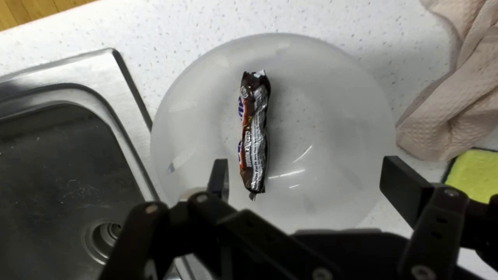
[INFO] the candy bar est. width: 2.6 cm.
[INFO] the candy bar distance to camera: 28.9 cm.
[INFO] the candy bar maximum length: 13.5 cm.
